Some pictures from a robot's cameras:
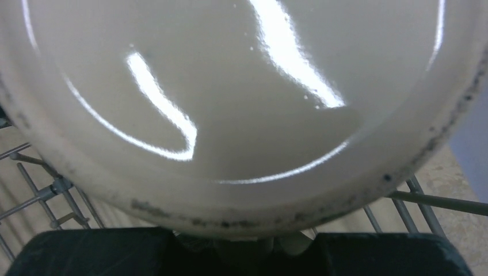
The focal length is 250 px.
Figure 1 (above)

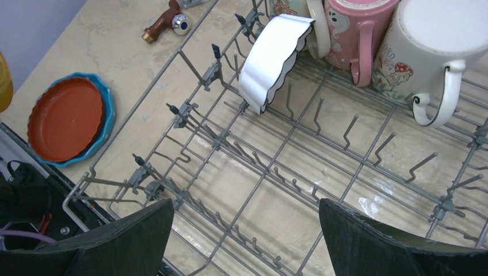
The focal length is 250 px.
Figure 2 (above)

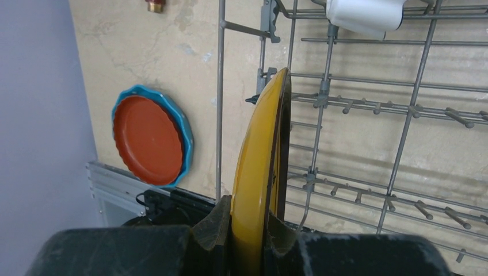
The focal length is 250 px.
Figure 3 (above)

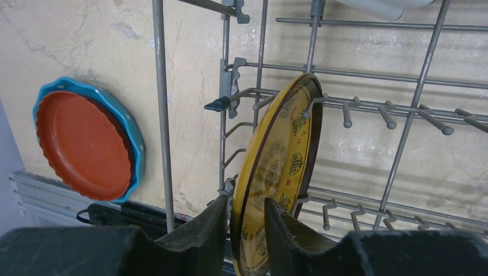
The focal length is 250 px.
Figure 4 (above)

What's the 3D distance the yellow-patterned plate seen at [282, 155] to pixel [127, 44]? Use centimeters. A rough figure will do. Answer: 25 centimeters
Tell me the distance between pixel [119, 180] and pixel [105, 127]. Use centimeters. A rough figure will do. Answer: 8 centimeters
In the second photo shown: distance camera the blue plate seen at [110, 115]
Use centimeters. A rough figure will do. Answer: 47 centimeters
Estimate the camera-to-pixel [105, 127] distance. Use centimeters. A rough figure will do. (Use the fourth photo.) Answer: 36 centimeters
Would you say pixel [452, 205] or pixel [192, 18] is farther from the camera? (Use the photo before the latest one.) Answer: pixel [192, 18]
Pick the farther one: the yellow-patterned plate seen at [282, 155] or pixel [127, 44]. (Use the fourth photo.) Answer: pixel [127, 44]
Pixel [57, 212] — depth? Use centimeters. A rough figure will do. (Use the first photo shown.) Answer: 24 centimeters
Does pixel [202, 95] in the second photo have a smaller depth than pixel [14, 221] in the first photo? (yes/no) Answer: no
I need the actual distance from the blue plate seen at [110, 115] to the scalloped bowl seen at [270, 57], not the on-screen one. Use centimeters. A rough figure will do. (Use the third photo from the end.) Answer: 34 centimeters
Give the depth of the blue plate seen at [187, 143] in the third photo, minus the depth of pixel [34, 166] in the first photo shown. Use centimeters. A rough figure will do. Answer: 18 centimeters
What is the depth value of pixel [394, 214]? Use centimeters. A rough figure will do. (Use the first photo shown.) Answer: 31 centimeters
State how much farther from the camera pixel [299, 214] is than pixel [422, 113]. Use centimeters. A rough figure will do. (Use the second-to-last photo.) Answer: 12 centimeters
